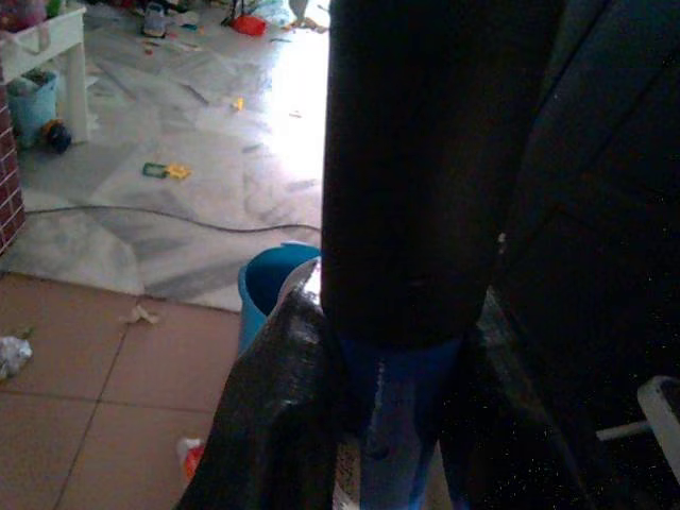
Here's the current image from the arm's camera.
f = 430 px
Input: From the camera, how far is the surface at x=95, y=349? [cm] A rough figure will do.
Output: The surface at x=95, y=349 sits about 88 cm away.
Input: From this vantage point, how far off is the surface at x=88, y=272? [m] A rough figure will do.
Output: It's roughly 1.02 m from the lens.
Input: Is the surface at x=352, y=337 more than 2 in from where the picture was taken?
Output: Yes
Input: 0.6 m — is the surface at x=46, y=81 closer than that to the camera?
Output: No
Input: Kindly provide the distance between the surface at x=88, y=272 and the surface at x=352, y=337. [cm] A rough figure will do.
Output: The distance is about 113 cm.
